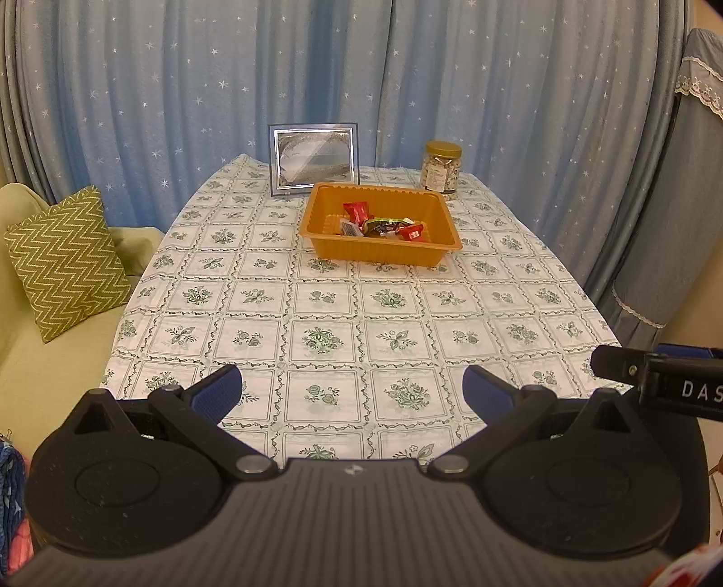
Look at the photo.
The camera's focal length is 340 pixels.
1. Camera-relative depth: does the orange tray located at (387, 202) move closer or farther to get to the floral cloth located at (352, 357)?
closer
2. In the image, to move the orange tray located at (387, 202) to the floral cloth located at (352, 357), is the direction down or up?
down
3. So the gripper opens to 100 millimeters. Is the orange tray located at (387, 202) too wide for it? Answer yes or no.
yes
